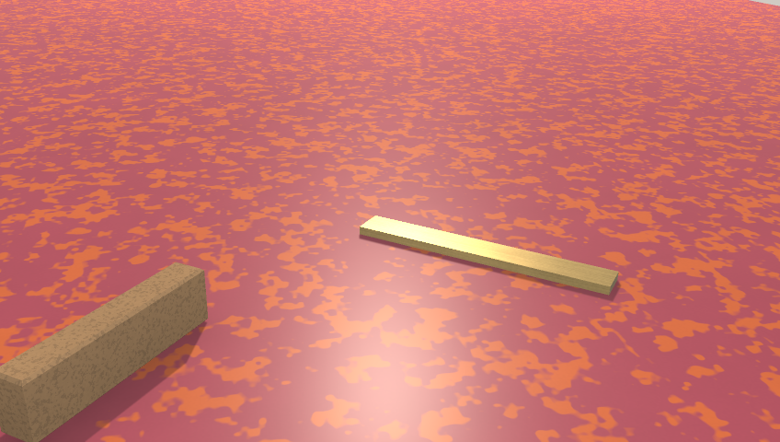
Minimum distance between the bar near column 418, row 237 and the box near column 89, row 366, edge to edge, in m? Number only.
0.076
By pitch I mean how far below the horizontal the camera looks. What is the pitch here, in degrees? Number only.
23
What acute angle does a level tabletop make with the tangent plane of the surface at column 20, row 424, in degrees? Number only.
90
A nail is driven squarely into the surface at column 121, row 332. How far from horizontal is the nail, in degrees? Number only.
0
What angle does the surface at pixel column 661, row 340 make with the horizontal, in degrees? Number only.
0
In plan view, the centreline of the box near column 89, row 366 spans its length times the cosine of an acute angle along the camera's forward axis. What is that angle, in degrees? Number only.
24
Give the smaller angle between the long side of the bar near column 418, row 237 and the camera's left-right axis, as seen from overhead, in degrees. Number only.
28
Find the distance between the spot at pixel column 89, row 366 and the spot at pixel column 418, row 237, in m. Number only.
0.126
